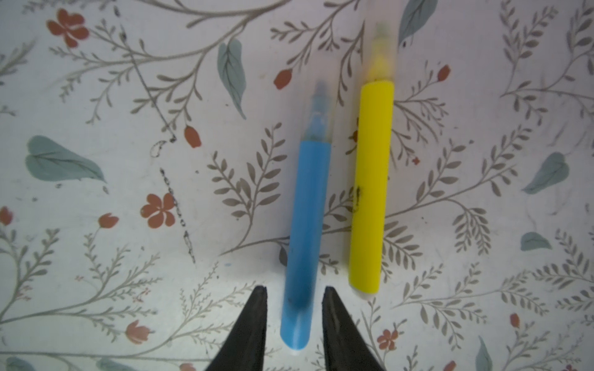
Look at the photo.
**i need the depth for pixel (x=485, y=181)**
Around 118 mm.

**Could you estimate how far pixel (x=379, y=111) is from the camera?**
Around 94 mm.

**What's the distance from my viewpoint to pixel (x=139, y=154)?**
Around 96 mm.

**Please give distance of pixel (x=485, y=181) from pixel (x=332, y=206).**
Around 91 mm.

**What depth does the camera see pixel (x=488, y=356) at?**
Around 131 mm.

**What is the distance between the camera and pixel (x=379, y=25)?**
Around 102 mm.

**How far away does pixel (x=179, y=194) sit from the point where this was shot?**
Around 100 mm.

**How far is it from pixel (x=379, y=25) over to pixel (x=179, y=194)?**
Around 125 mm.

